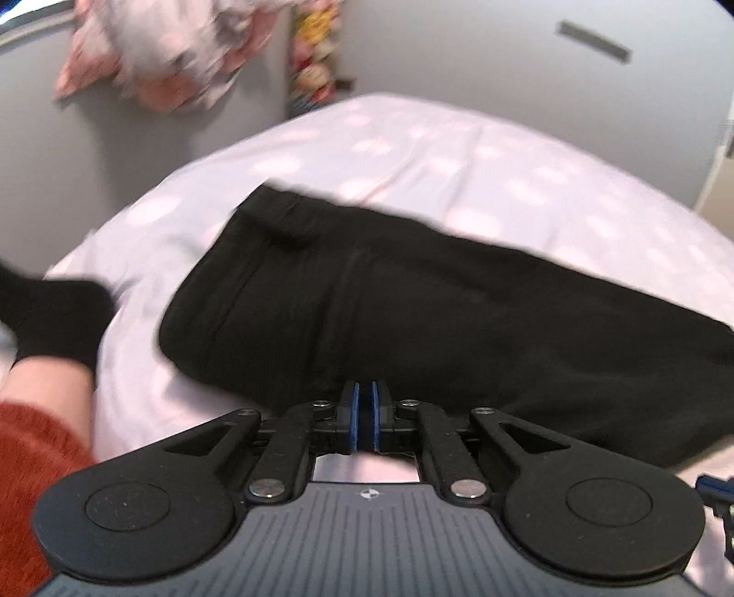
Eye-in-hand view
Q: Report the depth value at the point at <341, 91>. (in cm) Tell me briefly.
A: About 176.3 cm.
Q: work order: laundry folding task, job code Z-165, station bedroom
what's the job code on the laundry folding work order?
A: the job code is Z-165.
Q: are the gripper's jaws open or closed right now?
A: nearly closed, just a small gap
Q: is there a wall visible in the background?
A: yes, a plain grey one
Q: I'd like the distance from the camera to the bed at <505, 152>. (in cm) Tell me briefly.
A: 62.9 cm from the camera.
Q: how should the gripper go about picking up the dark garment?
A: pinch an edge or a raised fold of the fabric and lift it slowly so it doesn't drag or bunch up.
